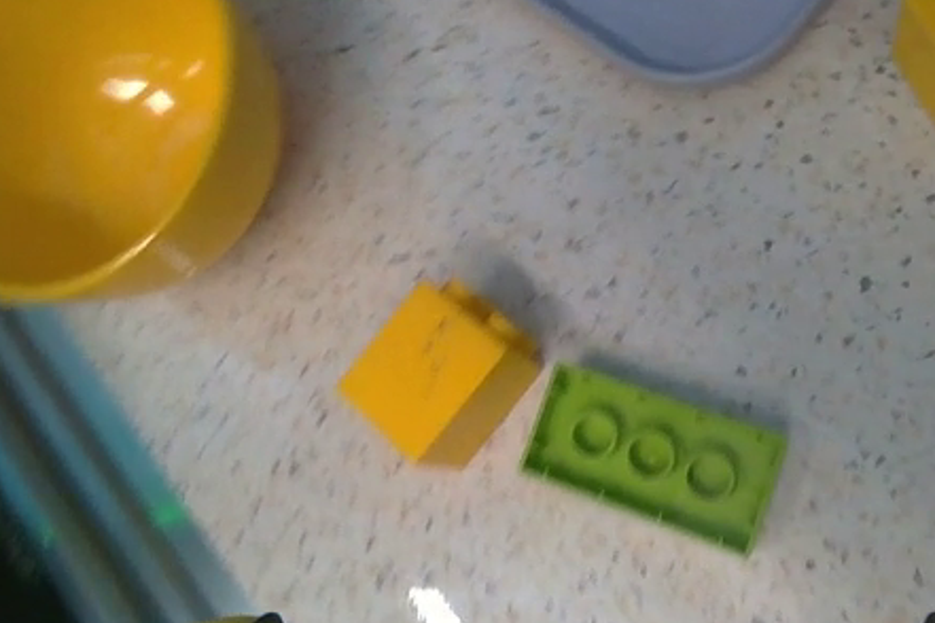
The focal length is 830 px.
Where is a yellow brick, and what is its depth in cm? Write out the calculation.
Location: (437, 371)
Endpoints: (388, 441), (496, 307)
Size in the image = sqrt((496 - 388)^2 + (441 - 307)^2) = 172 px
Real size ≈ 4.4 cm
Depth = focal length * real size / size in the image = 830 * 4.4 / 172 = 21.2 cm
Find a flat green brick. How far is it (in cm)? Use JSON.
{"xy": [654, 458], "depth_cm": 21.5}
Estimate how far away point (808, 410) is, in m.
0.217
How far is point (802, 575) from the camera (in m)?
0.210
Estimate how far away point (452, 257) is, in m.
0.250
